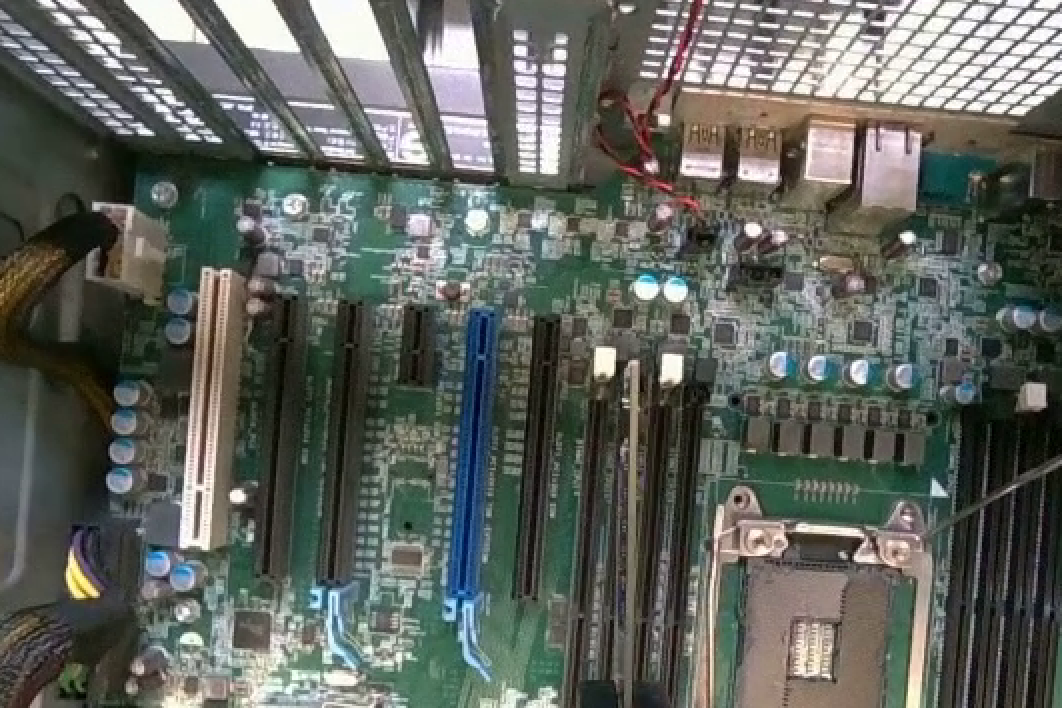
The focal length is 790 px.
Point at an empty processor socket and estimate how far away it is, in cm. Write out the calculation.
Location: (819, 629)
Opposite edges: (740, 643), (885, 657)
Apparent size = sqrt((885 - 740)^2 + (657 - 643)^2) = 146 px
True size: about 4.9 cm
Depth = focal length * true size / apparent size = 790 * 4.9 / 146 = 26.5 cm
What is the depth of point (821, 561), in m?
0.256
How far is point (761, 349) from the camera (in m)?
0.258
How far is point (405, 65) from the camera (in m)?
0.181
